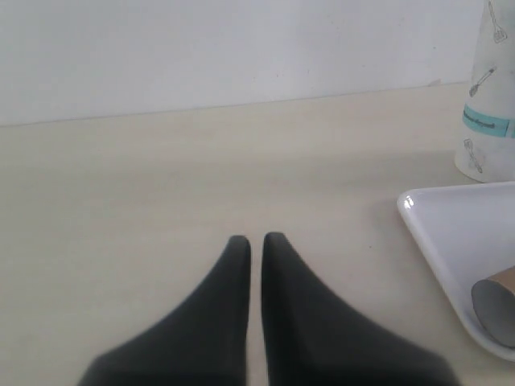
How far does the roll at <491, 97> sit from the gripper fingertips in mm? No need to be exact.
Answer: Close to 379 mm.
